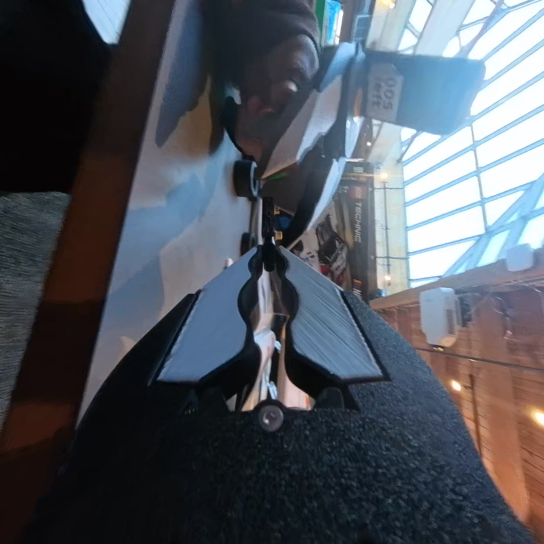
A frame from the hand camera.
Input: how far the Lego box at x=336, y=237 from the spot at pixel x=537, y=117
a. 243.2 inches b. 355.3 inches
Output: a
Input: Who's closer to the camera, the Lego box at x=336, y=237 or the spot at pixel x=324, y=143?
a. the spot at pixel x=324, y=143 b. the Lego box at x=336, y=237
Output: a
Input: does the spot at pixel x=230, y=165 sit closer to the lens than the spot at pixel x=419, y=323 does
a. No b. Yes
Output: b
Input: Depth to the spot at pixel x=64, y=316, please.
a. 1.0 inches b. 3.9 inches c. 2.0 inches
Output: b
